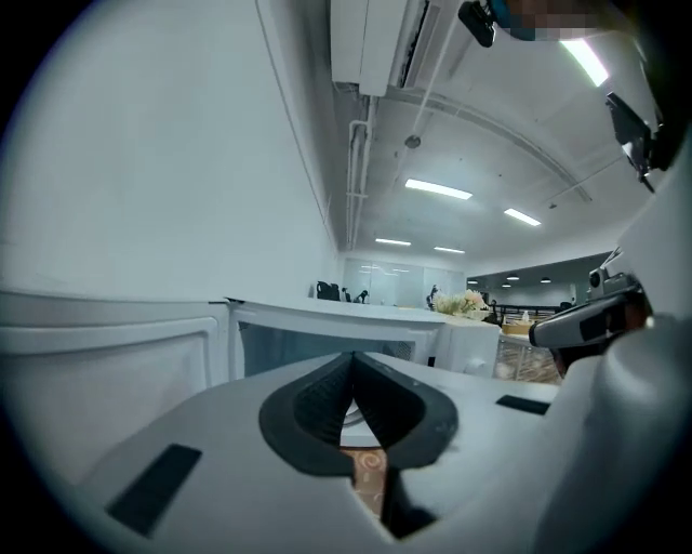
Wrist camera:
The camera depth at the point at <412, 335> is 0.23 m.
The distance of the point at <402, 192> from the point at <218, 308> is about 4.10 m.
The point at <218, 308> appears at a camera distance of 0.18 m.
